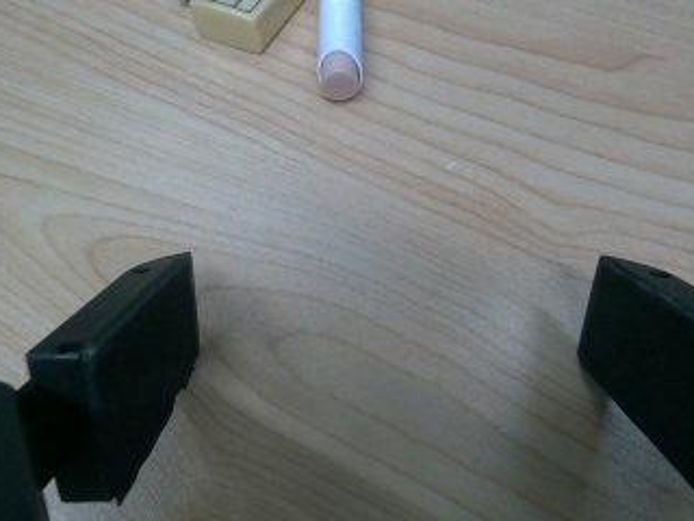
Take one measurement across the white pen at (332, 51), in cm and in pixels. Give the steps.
Physical size ~ 1.2 cm
Edges: (317, 51), (361, 51)
Apparent size = 361 - 317 = 44 px
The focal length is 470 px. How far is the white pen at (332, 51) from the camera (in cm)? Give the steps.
Distance from the camera = focal length * physical size / apparent size = 470 * 1.2 / 44 = 12.8 cm
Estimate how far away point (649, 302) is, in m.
0.074
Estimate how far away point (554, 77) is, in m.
0.139
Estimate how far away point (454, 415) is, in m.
0.096
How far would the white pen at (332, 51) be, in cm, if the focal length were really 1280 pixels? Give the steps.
Distance from the camera = focal length * physical size / apparent size = 1280 * 1.2 / 44 = 34.9 cm
